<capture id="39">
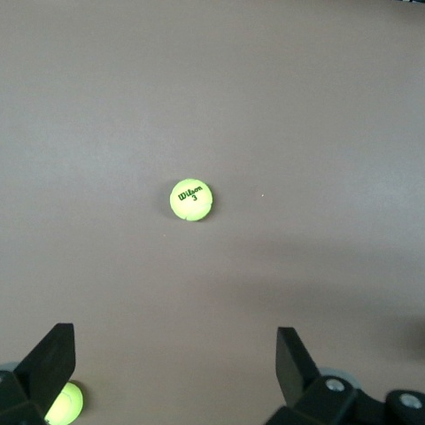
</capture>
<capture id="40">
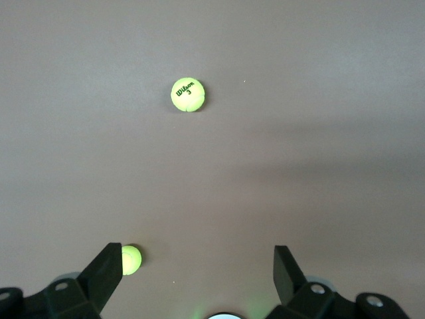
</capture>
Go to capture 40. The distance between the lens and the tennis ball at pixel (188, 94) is 0.501 m.
